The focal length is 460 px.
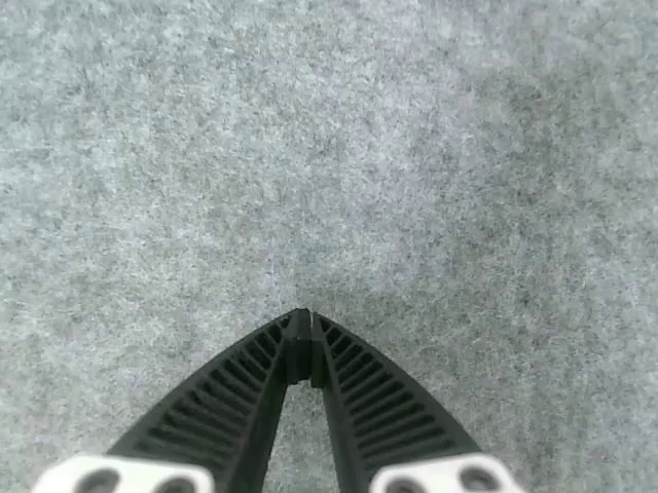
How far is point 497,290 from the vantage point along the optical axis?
0.466ft

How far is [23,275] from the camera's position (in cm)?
13.2

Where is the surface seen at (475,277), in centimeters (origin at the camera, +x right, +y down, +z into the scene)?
(4.2, 0.9, 14.2)

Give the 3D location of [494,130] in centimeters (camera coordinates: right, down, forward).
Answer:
(4.9, -3.7, 14.7)

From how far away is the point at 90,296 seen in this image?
0.133 meters

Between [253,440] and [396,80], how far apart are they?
11.1 centimetres

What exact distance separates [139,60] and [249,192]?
0.052m

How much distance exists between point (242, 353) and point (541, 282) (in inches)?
3.66

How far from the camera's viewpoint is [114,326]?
0.133 m

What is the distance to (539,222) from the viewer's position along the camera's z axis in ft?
0.476

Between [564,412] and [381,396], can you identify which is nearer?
[381,396]

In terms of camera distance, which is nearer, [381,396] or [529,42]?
[381,396]

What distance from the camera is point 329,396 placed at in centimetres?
10.4

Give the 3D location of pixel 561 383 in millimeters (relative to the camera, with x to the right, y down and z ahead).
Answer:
(68, 41, 141)

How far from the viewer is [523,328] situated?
14.2 cm

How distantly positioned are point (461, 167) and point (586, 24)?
2.55 inches

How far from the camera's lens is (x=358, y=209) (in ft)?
0.463

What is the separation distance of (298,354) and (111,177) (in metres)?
0.076

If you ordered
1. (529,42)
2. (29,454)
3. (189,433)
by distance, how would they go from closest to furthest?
(189,433) → (29,454) → (529,42)

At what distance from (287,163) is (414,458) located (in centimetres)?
9.1

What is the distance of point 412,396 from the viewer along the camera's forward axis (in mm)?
97

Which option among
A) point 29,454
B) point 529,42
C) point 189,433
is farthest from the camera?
point 529,42

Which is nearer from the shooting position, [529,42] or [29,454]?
[29,454]
